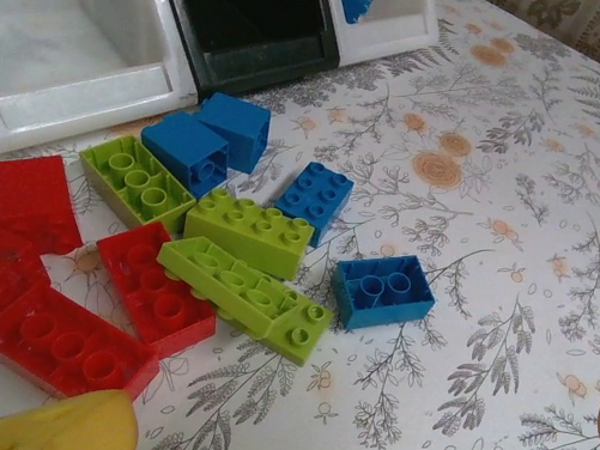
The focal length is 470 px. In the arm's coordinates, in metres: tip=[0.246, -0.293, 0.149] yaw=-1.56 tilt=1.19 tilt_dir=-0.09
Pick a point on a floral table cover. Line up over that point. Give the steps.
Floral table cover: at (562, 202)
Where the gripper would land: below the picture
Offset right in the picture ≈ 0.196 m
Offset up in the picture ≈ 0.231 m
Picture right, in the arm's axes = (cos(yaw), sin(yaw)) = (cos(-1.56), sin(-1.56)) = (0.011, -1.000)
Picture up, in the arm's axes = (-sin(yaw), cos(yaw)) = (1.000, 0.011)
Move = offset right · picture right + offset up · picture up = 0.196 · (0.011, -1.000) + 0.231 · (1.000, 0.011) = (0.233, -0.193) m
Goal = tip + move = (0.246, -0.293) + (0.233, -0.193) = (0.479, -0.486) m
Length of the move = √(0.233² + (-0.193)²) = 0.303 m
Lined up before moving (within 0.02 m)? 0.303 ≥ 0.02, so no
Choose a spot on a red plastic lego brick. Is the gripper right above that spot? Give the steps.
Red plastic lego brick: at (30, 187)
Where the gripper would land: below the picture
Offset right in the picture ≈ -0.143 m
Offset up in the picture ≈ 0.132 m
Picture right, in the arm's axes = (cos(yaw), sin(yaw)) = (cos(-1.56), sin(-1.56)) = (0.011, -1.000)
Picture up, in the arm's axes = (-sin(yaw), cos(yaw)) = (1.000, 0.011)
Move = offset right · picture right + offset up · picture up = -0.143 · (0.011, -1.000) + 0.132 · (1.000, 0.011) = (0.130, 0.144) m
Goal = tip + move = (0.246, -0.293) + (0.130, 0.144) = (0.376, -0.149) m
Length of the move = √(0.130² + 0.144²) = 0.194 m
Lined up (within 0.02 m)? 0.194 ≥ 0.02, so no
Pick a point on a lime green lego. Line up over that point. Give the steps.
Lime green lego: at (133, 183)
Where the gripper would land: below the picture
Offset right in the picture ≈ -0.105 m
Offset up in the picture ≈ 0.161 m
Picture right, in the arm's axes = (cos(yaw), sin(yaw)) = (cos(-1.56), sin(-1.56)) = (0.011, -1.000)
Picture up, in the arm's axes = (-sin(yaw), cos(yaw)) = (1.000, 0.011)
Move = offset right · picture right + offset up · picture up = -0.105 · (0.011, -1.000) + 0.161 · (1.000, 0.011) = (0.160, 0.107) m
Goal = tip + move = (0.246, -0.293) + (0.160, 0.107) = (0.406, -0.186) m
Length of the move = √(0.160² + 0.107²) = 0.192 m
Lined up before moving (within 0.02 m)? 0.192 ≥ 0.02, so no
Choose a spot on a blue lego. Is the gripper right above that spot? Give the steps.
Blue lego: at (383, 291)
Where the gripper would land: below the picture
Offset right in the picture ≈ 0.038 m
Offset up in the picture ≈ 0.112 m
Picture right, in the arm's axes = (cos(yaw), sin(yaw)) = (cos(-1.56), sin(-1.56)) = (0.011, -1.000)
Picture up, in the arm's axes = (-sin(yaw), cos(yaw)) = (1.000, 0.011)
Move = offset right · picture right + offset up · picture up = 0.038 · (0.011, -1.000) + 0.112 · (1.000, 0.011) = (0.112, -0.037) m
Goal = tip + move = (0.246, -0.293) + (0.112, -0.037) = (0.358, -0.330) m
Length of the move = √(0.112² + (-0.037)²) = 0.118 m
Lined up (within 0.02 m)? 0.118 ≥ 0.02, so no
